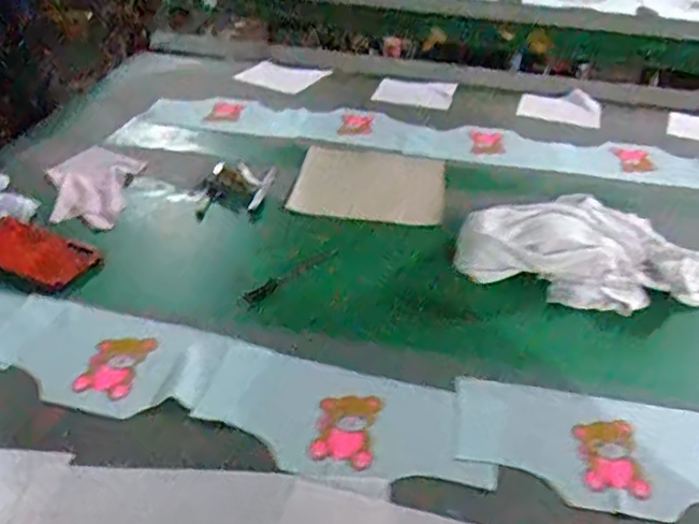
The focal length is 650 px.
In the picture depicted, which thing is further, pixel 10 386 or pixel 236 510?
pixel 10 386

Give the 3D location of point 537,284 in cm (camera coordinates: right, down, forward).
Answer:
(22.7, 2.7, 78.1)

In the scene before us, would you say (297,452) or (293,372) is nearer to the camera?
(297,452)

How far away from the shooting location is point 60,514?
0.524 m

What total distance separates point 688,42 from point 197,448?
1561 mm

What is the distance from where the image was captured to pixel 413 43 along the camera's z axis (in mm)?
1785

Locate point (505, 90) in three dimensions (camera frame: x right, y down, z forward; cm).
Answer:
(30.7, -33.8, 127.2)

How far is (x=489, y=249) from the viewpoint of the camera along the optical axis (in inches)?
30.75

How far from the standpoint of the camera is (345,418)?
62.4 cm

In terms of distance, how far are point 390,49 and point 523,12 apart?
0.373 m

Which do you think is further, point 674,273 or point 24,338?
point 674,273

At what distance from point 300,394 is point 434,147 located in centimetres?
53.0

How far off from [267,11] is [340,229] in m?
0.944

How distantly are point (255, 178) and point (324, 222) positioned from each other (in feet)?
0.472

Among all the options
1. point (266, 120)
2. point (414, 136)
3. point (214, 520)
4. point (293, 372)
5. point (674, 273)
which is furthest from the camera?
point (266, 120)

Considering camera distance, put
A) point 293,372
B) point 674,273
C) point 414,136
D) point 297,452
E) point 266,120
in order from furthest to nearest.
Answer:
point 266,120
point 414,136
point 674,273
point 293,372
point 297,452

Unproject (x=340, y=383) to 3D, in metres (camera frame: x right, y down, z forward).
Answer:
(-0.009, 0.125, 0.663)

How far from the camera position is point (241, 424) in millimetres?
612

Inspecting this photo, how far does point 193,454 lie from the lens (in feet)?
1.930

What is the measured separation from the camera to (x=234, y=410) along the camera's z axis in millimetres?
619

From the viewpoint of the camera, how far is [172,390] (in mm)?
631

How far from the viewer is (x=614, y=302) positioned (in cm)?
76.3

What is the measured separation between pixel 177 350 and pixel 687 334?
580 millimetres
